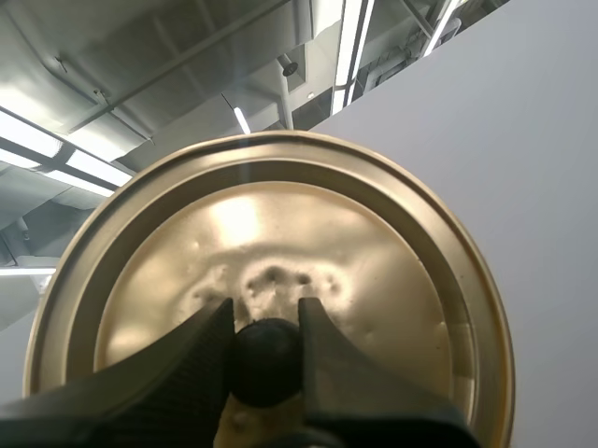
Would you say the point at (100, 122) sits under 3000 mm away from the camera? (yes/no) yes
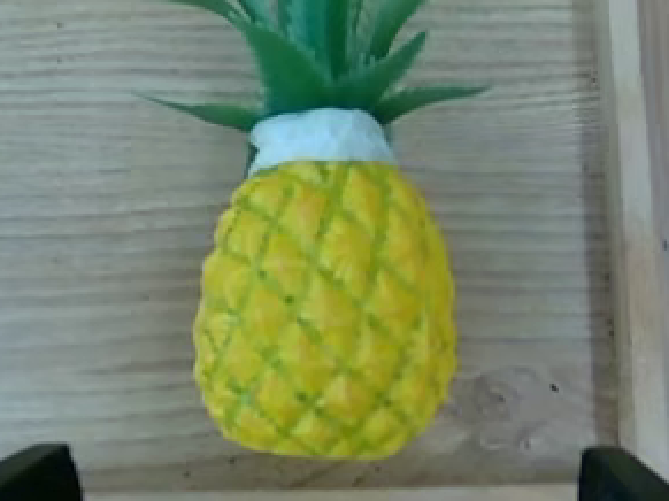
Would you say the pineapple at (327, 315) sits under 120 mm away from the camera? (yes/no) no
